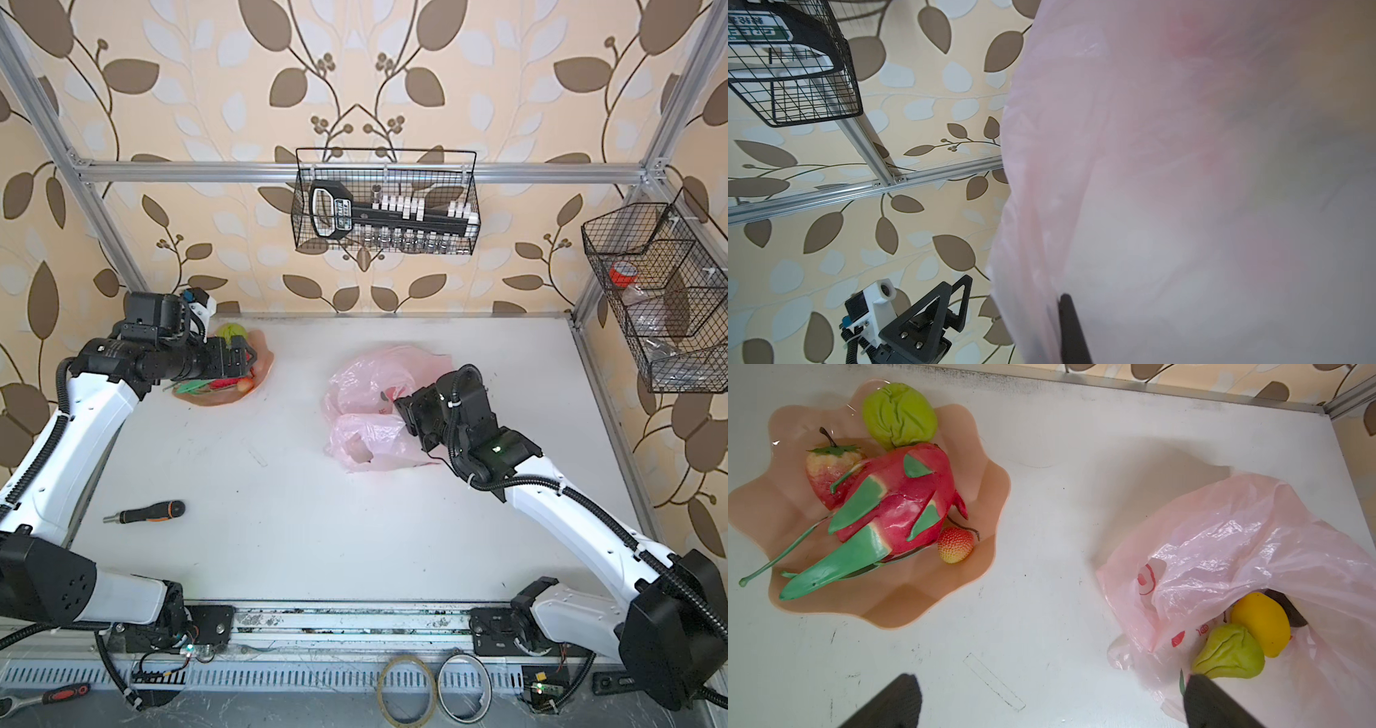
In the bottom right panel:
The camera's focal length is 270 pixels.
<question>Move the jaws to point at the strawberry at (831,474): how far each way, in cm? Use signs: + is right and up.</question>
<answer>[-21.7, 1.9]</answer>
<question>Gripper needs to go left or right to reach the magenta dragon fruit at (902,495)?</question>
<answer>left</answer>
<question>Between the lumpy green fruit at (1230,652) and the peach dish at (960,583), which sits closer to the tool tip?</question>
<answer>peach dish</answer>
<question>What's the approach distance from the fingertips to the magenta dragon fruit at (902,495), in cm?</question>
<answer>18.0</answer>
